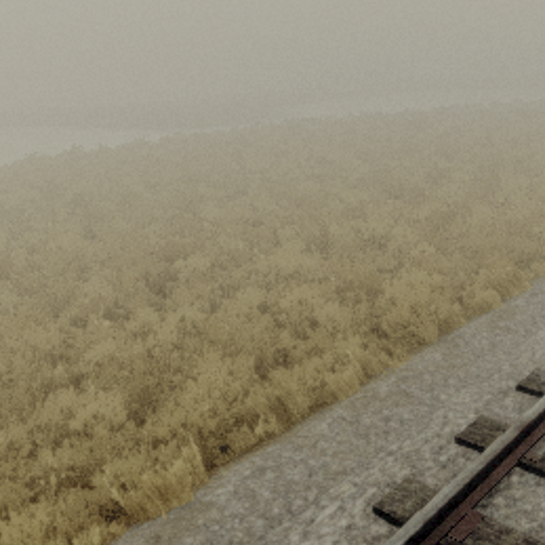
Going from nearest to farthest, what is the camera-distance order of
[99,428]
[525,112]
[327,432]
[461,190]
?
1. [327,432]
2. [99,428]
3. [461,190]
4. [525,112]

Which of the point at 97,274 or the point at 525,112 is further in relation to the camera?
the point at 525,112

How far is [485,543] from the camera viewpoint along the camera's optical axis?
4.66 m

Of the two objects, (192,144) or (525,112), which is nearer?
(192,144)

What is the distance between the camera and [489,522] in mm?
4838

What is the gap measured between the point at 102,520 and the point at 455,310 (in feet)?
15.9

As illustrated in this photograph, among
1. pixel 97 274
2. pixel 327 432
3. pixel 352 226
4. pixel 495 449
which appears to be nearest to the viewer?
pixel 495 449

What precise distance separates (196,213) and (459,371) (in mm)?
9910

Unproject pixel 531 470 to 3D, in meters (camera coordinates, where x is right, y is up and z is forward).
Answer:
(1.97, -1.42, 5.36)

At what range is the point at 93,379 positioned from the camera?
27.3ft

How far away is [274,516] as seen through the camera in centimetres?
549

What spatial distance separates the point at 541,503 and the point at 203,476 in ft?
9.00

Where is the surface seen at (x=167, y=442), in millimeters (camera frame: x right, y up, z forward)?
(-1005, -1587, 7434)

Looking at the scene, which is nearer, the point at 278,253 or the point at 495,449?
the point at 495,449

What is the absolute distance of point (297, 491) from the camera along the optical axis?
18.8 feet

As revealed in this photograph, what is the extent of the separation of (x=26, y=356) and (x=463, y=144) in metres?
18.5

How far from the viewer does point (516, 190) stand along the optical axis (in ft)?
53.6

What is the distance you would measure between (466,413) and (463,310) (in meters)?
3.84

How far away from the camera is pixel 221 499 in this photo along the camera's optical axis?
575cm

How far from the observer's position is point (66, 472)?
6813 mm
